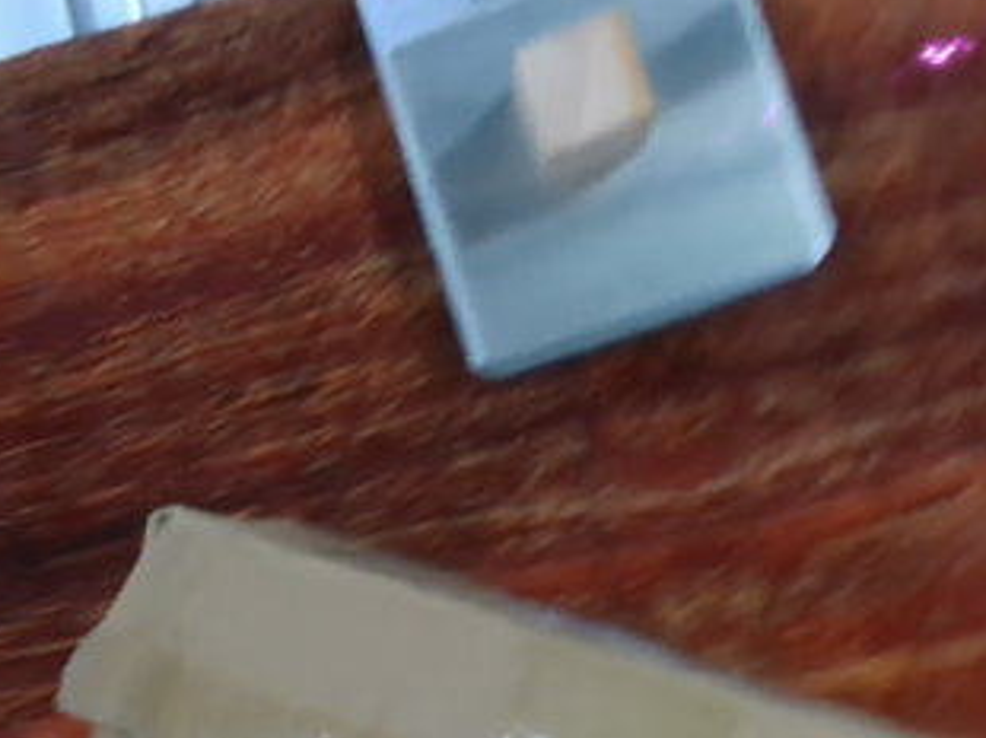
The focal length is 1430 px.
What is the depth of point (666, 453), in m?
0.432
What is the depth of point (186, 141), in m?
0.458
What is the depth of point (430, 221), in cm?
43.2
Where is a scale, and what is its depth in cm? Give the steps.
Location: (593, 259)
Endpoints: (412, 176), (776, 62)
Apparent span = √((776 − 412)² + (176 − 62)²) = 381 px
Real span ≈ 10.9 cm
Depth = focal length × real span / apparent span = 1430 × 10.9 / 381 = 40.9 cm
